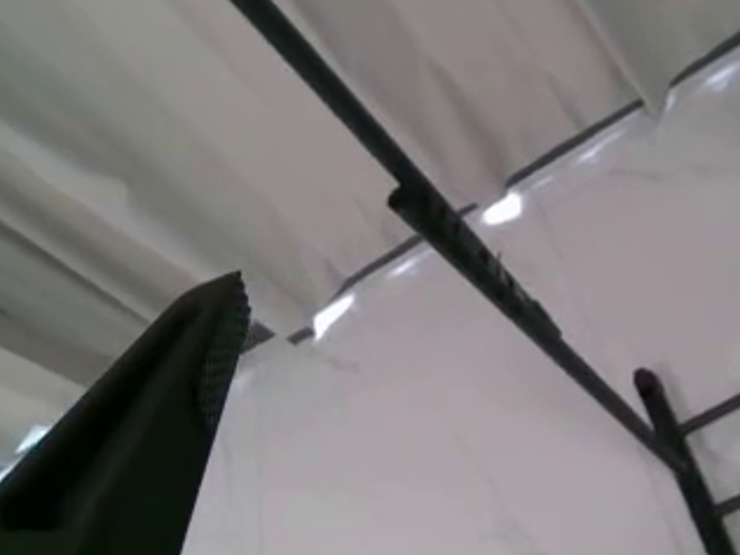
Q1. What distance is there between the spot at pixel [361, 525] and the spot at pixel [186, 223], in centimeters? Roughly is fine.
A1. Best guess: 69 cm.

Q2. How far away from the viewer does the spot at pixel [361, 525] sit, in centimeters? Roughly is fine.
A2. 143 cm.

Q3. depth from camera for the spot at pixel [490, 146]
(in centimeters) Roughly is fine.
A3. Around 163 cm.

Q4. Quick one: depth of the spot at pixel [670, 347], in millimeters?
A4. Approximately 1238 mm.

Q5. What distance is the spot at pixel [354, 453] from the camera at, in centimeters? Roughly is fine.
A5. Roughly 154 cm.

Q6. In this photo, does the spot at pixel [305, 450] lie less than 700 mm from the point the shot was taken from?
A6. No.

